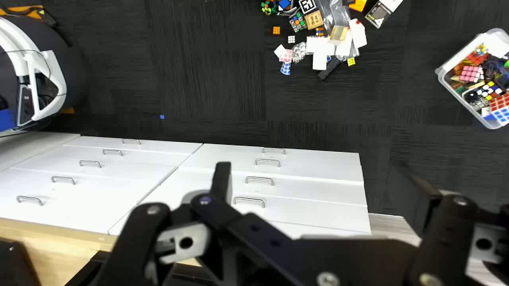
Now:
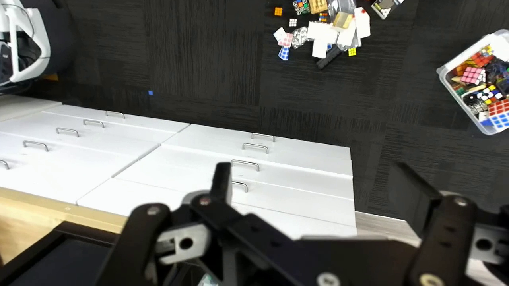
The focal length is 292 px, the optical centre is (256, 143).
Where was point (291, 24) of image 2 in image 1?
[289, 40]
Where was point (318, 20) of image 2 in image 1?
[315, 34]
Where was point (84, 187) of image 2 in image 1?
[113, 216]
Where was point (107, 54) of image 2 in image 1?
[118, 84]
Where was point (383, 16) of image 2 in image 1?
[377, 26]
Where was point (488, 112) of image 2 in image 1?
[490, 107]
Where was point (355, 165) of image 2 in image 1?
[365, 169]
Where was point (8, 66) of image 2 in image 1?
[29, 106]
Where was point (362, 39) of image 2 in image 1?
[359, 48]
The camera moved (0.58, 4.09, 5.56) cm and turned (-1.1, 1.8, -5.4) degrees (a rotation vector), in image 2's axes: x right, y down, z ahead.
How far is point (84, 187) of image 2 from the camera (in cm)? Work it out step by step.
Match in image 1: (113, 216)
Lens distortion: small
Without the rotation = (113, 216) rotated by (1.1, -1.8, 5.4) degrees = (96, 197)
Shift in x = 96 − 84 = 12 px
Pixels from centre = 96 − 256 = -160 px
Depth = (focal length × move right − pixels from centre × move ahead) / shift = (292 × 0.58 − (-160) × 5.56) / 12 = (169.36 − (-889.6)) / 12 = 1058.96 / 12 = 88.2 cm
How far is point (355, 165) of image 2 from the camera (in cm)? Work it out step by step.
Match in image 1: (365, 169)
Lens distortion: small
Without the rotation = (365, 169) rotated by (1.1, -1.8, 5.4) degrees = (352, 173)
Shift in y = 173 − 165 = 8 px, too small to triangulate
Estimated depth ≈ 146.5 cm
